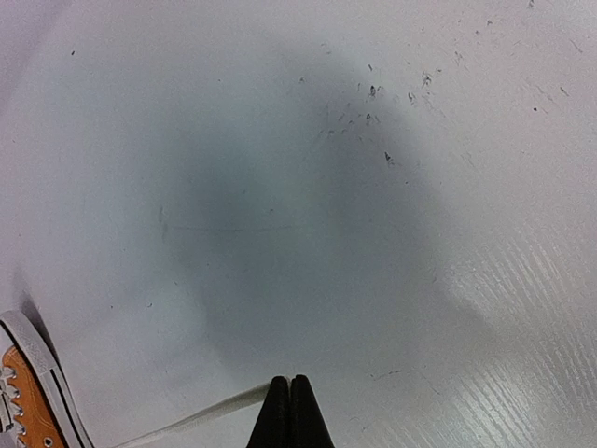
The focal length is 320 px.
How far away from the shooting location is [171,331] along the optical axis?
0.562ft

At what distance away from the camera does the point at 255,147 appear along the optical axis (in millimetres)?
158

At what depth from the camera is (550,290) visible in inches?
4.04

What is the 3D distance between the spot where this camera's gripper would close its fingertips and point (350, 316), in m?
0.048

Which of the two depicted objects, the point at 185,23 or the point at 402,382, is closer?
the point at 402,382

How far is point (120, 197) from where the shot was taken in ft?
0.640

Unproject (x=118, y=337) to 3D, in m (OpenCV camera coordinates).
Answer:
(-0.119, 0.077, 0.190)

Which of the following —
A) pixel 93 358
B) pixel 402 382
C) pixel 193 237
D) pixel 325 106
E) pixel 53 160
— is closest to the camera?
pixel 402 382

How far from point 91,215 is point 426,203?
0.220 m

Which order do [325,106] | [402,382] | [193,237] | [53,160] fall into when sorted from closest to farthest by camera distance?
[402,382] < [325,106] < [193,237] < [53,160]

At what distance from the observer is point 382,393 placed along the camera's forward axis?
126 millimetres

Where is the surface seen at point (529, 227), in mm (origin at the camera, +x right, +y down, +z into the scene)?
(99, 1, 109)

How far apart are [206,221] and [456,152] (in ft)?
0.414

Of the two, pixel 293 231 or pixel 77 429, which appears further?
pixel 77 429

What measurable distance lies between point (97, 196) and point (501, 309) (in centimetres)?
25.5

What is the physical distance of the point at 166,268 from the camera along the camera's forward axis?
17.5cm

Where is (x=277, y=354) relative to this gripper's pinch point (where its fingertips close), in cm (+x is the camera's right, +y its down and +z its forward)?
(-0.9, 1.1, 5.2)

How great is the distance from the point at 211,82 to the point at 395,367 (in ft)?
0.586

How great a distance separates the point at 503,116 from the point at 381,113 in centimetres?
5.6

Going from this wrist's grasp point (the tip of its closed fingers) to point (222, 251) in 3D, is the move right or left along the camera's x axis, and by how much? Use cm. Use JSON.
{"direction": "left", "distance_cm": 3.7}

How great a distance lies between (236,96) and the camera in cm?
16.5

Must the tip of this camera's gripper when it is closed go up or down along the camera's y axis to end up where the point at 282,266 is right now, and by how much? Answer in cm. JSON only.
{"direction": "up", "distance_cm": 3.2}

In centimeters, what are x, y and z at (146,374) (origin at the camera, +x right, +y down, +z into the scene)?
(-9.3, 9.7, 17.8)

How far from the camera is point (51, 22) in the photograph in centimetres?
30.6

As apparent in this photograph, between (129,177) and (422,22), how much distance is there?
0.196m

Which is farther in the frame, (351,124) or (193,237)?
(193,237)

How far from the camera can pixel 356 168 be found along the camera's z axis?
0.454ft
